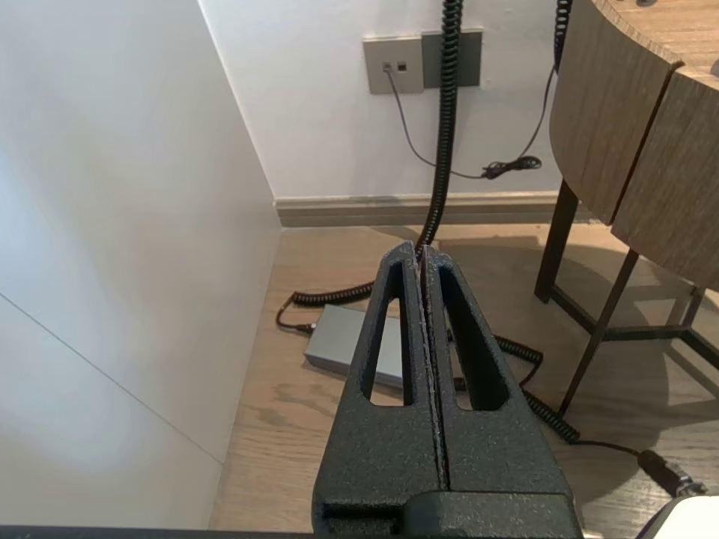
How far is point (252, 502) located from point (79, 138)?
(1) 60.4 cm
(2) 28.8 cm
(1)
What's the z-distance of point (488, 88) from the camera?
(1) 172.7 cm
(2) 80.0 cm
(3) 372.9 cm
(2)
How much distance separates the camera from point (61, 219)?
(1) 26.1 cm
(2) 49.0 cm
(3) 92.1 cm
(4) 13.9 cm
(2)
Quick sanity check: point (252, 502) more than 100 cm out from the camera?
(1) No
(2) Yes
(1)
